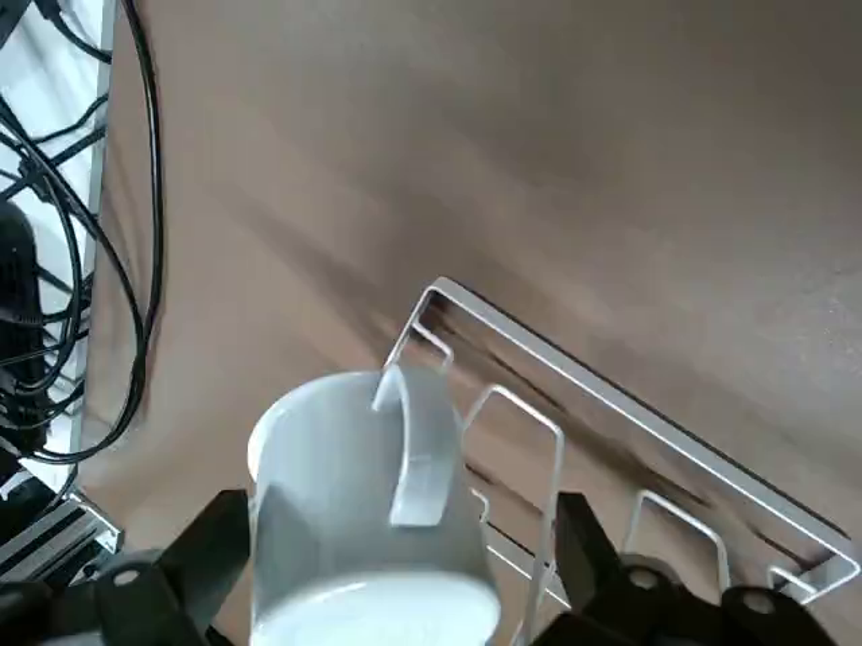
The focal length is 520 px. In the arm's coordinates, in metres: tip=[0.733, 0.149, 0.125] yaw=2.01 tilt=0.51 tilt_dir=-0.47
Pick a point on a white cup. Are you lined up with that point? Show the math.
White cup: at (372, 517)
Spot straight below the gripper: (405, 499)
Error right in the image ~ 0.007 m, after correcting for the viewing angle (in raw pixels, the point is left of the landing spot)
Error up in the image ~ 0.020 m, after correcting for the viewing angle (in raw pixels, the point is below the landing spot)
Image right, in the arm's axes = (cos(yaw), sin(yaw)) = (cos(2.01), sin(2.01)) = (-0.425, 0.905)
Image up, in the arm's axes = (-sin(yaw), cos(yaw)) = (-0.905, -0.425)
Move = error right * image right + error up * image up = 0.007 * (-0.425, 0.905) + 0.020 * (-0.905, -0.425) = (-0.021, -0.002) m
New position = tip + move = (0.733, 0.149) + (-0.021, -0.002) = (0.712, 0.147) m
Length of the move = sqrt((-0.021)**2 + (-0.002)**2) = 0.021 m
Lined up (within 0.02 m)? 0.021 >= 0.02, so no
